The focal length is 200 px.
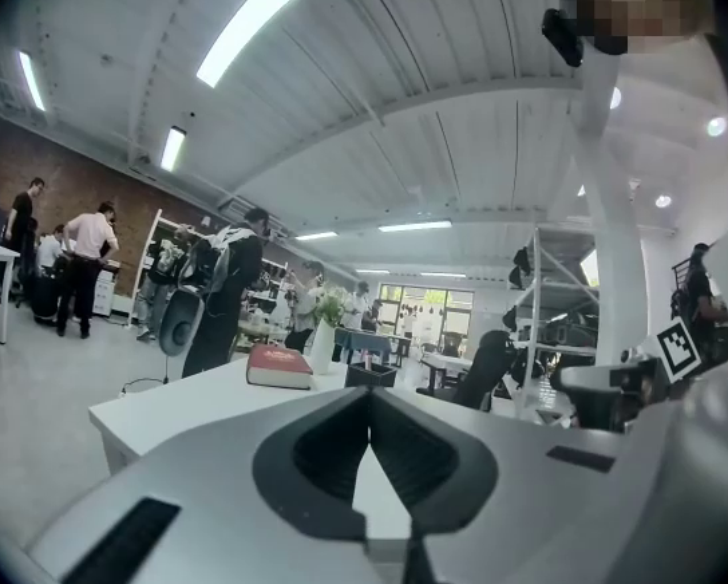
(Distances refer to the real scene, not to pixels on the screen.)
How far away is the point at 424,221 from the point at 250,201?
11.410 ft

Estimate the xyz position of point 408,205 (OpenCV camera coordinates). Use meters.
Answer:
(0.735, -1.421, 3.119)

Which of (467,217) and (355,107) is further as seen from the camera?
(467,217)

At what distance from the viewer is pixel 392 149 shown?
2031 mm

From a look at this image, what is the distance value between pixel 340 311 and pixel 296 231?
453.8 cm

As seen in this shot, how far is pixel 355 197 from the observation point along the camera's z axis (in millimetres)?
3168

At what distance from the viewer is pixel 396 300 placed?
474.2cm

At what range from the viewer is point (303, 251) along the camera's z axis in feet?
16.50

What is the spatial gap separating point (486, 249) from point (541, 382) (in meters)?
3.03

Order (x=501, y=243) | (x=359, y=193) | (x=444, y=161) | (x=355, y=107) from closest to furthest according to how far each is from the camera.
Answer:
1. (x=355, y=107)
2. (x=444, y=161)
3. (x=359, y=193)
4. (x=501, y=243)

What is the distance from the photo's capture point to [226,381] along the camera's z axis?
0.43 metres

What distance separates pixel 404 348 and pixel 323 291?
4286 mm

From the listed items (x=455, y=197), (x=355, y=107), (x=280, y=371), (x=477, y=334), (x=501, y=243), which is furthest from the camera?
(x=477, y=334)

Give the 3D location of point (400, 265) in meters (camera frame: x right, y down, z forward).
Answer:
(0.868, -0.617, 4.683)

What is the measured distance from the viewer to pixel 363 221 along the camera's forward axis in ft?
12.58

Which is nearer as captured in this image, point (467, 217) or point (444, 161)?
point (444, 161)

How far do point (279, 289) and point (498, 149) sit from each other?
481.9 centimetres

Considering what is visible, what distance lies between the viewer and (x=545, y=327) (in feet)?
5.01

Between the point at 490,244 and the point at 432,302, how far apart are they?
1.79 meters

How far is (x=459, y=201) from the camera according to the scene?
2685 millimetres

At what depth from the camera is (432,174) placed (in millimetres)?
2305

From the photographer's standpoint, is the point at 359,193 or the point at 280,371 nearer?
the point at 280,371

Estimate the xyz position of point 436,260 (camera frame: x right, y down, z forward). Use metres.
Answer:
(1.710, -0.739, 4.544)
